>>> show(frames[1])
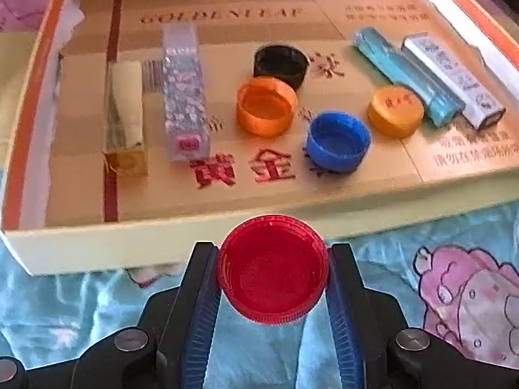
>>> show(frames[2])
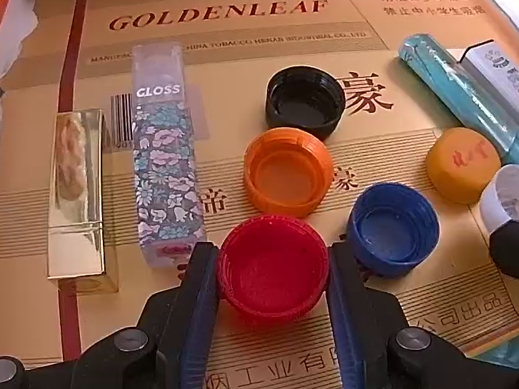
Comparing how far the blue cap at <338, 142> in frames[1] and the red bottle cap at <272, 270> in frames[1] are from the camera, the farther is the blue cap.
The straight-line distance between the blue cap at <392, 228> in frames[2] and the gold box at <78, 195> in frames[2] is 10.4 cm.
